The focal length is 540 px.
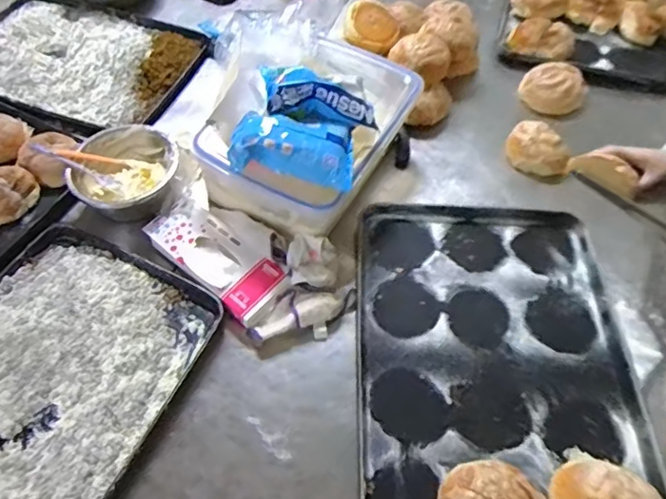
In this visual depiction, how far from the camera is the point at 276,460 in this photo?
0.781 m

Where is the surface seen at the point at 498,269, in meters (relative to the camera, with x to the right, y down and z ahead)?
(0.277, 0.033, 0.991)

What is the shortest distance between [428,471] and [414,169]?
0.565m

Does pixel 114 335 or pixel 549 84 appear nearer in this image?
pixel 114 335

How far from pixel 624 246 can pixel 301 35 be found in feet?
2.257

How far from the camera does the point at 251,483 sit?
2.498 ft

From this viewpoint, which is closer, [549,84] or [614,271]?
[614,271]

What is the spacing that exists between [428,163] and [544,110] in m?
0.288

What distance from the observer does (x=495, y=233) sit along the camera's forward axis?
1.030m

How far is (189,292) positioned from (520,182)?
0.666 m

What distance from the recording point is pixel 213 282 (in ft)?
2.901

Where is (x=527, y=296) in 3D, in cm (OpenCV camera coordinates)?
(31.5, 7.6, 96.3)

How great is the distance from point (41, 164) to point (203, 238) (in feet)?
1.245

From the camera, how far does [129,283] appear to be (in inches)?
35.07

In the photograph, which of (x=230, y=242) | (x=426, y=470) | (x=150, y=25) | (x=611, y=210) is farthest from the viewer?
(x=150, y=25)

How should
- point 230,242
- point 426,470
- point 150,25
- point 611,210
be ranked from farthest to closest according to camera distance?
point 150,25
point 611,210
point 230,242
point 426,470

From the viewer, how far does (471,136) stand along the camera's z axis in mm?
1175

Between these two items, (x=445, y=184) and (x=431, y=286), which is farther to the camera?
(x=445, y=184)

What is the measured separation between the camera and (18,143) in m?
1.030

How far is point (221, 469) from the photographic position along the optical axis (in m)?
0.772

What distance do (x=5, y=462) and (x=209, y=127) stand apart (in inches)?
24.31

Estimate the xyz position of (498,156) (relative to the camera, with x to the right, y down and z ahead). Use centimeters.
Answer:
(32.1, -18.7, 114.4)

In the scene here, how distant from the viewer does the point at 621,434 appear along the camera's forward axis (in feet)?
2.738
